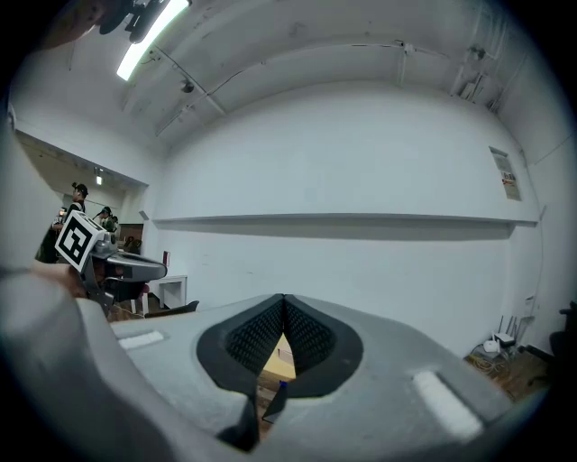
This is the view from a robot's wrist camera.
Q: Point to the ledge, then give the depth in centimeters. Write can't see it for anything that's not in the picture.
A: (343, 220), 101.2 centimetres
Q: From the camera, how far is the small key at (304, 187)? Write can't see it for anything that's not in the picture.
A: can't see it
Q: Locate a white wall with one point. Write can't see it for anything that's not in the picture.
A: (361, 162)
